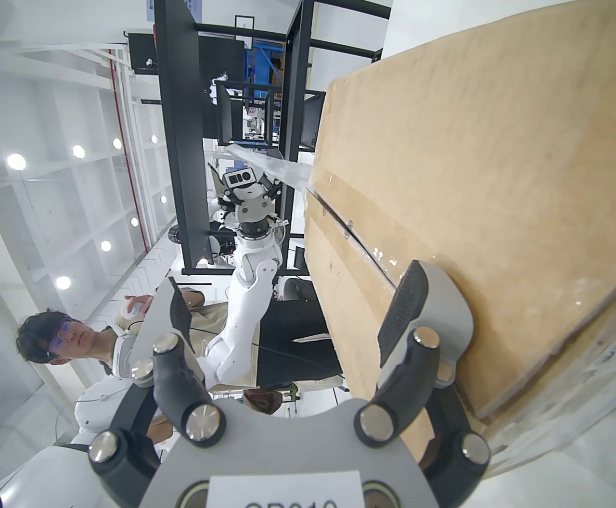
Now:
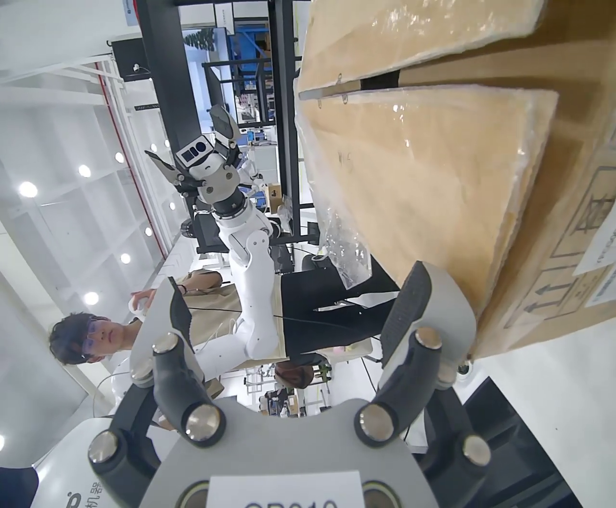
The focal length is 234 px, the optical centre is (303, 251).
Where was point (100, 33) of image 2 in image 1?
[118, 22]
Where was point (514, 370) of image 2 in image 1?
hidden
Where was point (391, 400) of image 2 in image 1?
on the gripper
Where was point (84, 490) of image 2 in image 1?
out of view
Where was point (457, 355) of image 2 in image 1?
on the gripper
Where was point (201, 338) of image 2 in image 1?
hidden
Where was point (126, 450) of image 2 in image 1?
on the gripper
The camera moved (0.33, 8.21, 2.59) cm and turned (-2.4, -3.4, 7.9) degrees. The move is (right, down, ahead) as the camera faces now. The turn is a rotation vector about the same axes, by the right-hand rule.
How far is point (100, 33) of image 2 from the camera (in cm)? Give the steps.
In image 1: (118, 22)
Lens distortion: too large to triangulate
Estimated depth ~ 246.3 cm
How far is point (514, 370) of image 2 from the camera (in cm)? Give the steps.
In image 1: hidden, so can't triangulate
Estimated depth ~ 24.0 cm
